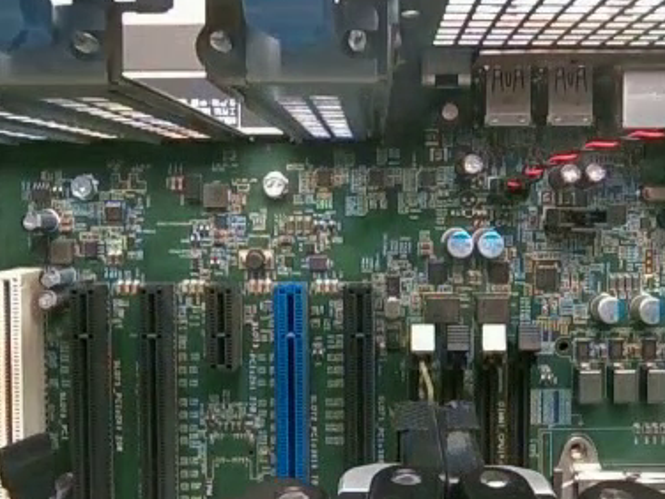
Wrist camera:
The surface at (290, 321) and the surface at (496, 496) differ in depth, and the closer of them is the surface at (496, 496).
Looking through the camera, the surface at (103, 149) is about 0.218 m away.
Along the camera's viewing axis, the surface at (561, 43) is 0.169 m out.
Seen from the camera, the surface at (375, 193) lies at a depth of 0.213 m.
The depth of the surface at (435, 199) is 0.212 m.
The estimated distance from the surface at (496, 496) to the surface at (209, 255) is 0.135 m.
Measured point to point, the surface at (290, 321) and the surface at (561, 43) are 0.109 m apart.
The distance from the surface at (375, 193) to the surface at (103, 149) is 0.085 m.
